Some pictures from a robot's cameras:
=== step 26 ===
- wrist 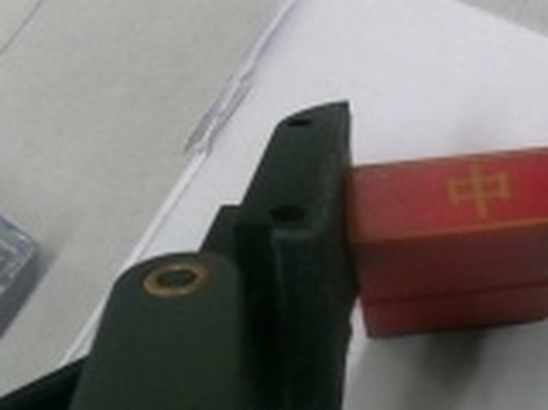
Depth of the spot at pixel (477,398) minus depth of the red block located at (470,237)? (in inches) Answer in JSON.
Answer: {"estimate_in": 0.9}
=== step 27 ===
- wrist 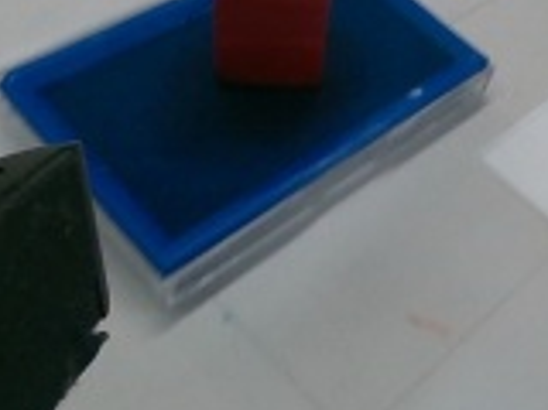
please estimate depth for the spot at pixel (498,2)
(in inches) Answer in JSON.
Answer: {"estimate_in": 11.5}
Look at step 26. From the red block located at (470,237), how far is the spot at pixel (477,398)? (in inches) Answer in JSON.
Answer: {"estimate_in": 1.5}
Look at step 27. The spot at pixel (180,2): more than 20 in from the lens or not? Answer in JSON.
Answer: {"estimate": false}
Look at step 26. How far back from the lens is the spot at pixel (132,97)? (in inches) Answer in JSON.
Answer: {"estimate_in": 6.1}
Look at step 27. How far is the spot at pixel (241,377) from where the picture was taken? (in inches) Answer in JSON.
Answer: {"estimate_in": 7.9}
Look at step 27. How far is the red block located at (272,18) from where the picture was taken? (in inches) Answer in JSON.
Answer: {"estimate_in": 8.6}
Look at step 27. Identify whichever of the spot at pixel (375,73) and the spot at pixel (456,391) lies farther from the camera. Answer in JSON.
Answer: {"estimate": "spot at pixel (375,73)"}
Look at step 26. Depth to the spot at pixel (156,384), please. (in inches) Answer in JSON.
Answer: {"estimate_in": 2.6}
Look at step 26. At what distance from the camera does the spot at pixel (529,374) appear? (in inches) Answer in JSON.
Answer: {"estimate_in": 4.7}
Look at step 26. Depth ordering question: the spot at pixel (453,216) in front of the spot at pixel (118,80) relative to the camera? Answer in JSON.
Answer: {"estimate": true}
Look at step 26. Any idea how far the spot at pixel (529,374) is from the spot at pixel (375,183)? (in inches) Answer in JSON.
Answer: {"estimate_in": 1.9}
